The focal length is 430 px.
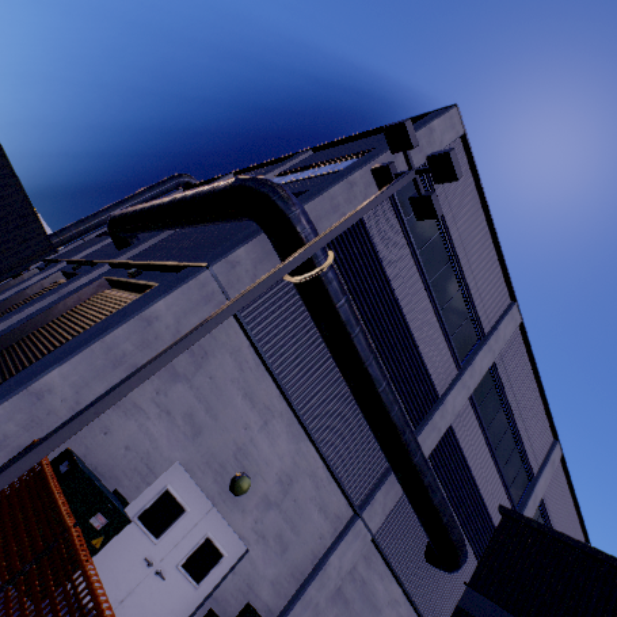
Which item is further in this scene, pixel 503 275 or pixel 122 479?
pixel 503 275

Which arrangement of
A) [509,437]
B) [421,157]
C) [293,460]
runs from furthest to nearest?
1. [509,437]
2. [421,157]
3. [293,460]

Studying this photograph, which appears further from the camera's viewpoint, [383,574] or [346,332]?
[383,574]

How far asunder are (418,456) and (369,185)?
7.33 m

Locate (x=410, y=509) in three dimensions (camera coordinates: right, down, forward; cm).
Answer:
(327, 619, 1393)

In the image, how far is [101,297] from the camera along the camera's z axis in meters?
13.7

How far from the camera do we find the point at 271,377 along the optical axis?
10.4 meters

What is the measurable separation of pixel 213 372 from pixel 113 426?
2003 mm

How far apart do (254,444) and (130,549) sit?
2.86 metres

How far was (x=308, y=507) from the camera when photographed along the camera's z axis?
11480mm

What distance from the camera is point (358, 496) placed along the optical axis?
41.1 feet

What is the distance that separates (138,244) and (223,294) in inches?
323

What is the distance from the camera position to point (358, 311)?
467 inches

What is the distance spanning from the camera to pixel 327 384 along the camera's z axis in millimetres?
11461

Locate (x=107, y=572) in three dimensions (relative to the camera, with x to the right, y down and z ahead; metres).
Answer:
(-3.58, 4.77, 8.94)

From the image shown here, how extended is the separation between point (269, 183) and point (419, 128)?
6.24m

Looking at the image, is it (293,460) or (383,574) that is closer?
(293,460)

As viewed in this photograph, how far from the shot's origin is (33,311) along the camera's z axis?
47.5 ft

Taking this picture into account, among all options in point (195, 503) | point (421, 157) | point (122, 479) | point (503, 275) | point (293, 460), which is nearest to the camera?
point (122, 479)

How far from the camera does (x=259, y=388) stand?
1029cm

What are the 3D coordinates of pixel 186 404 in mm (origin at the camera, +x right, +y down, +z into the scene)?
(-2383, 1876, 9330)

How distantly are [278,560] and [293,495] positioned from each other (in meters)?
1.47

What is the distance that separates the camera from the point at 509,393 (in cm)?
1718
